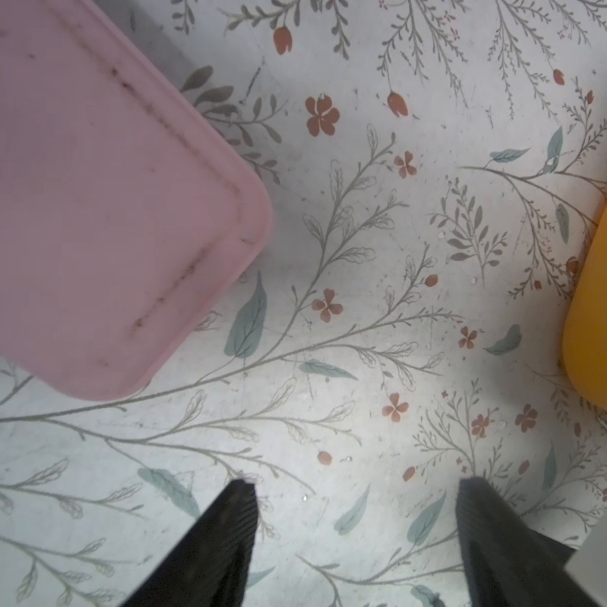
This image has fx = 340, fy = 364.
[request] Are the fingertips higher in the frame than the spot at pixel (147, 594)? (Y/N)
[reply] Y
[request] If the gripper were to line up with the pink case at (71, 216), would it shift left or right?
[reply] left
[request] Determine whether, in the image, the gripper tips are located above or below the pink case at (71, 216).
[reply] below
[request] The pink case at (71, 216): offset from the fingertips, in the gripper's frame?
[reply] left by 8.1 cm, then up by 6.5 cm, then forward by 3.6 cm
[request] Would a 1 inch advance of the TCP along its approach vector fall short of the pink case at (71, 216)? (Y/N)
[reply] Y
